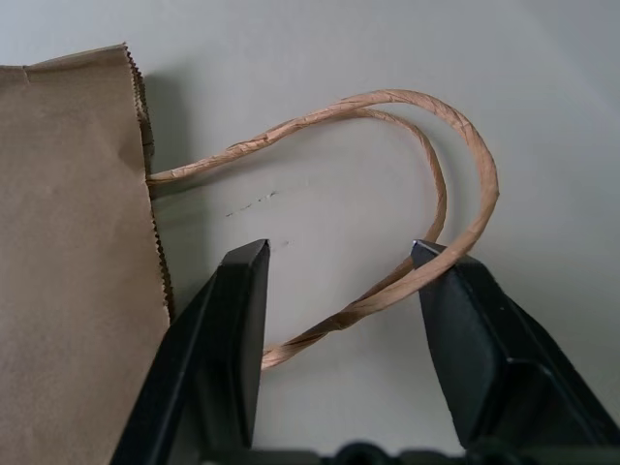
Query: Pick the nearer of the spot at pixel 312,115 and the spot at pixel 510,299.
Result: spot at pixel 510,299
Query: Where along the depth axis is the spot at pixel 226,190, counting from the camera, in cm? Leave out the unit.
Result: 13.8
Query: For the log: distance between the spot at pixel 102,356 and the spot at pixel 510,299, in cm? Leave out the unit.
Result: 10.5
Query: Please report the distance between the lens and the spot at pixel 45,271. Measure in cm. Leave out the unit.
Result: 11.5
